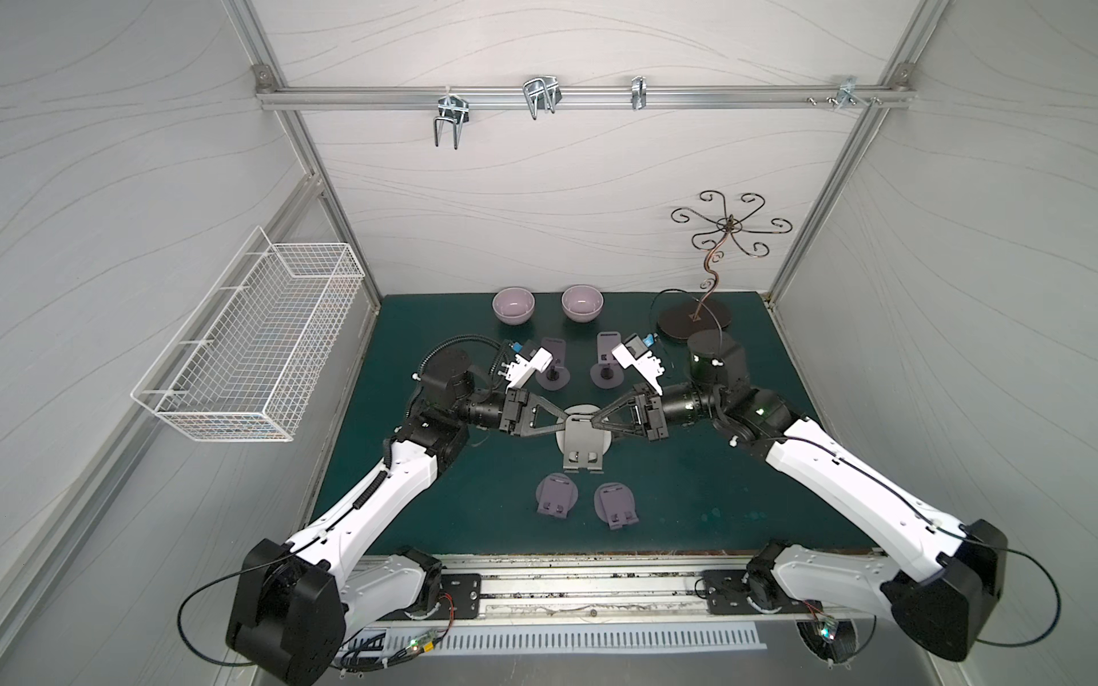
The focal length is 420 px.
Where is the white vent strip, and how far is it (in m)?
(451, 638), 0.713 m
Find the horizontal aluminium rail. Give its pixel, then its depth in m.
(266, 96), 0.782 m
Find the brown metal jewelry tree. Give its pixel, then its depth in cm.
(699, 316), 116.6 cm
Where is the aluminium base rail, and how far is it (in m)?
(520, 591), 0.765 m
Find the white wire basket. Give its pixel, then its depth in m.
(251, 357), 0.704 m
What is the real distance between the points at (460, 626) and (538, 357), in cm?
49.9
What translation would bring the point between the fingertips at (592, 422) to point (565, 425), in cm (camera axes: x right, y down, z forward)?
-3.9, 0.3, -0.4
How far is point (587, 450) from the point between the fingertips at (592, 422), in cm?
4.3
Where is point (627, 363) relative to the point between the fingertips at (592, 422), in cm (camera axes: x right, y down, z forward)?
4.9, -9.0, -2.2
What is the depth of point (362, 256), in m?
1.134
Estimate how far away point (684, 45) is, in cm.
77.9
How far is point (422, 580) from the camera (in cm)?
64.1
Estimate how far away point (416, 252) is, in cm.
113.5
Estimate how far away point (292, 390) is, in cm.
60.9
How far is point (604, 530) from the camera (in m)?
0.825
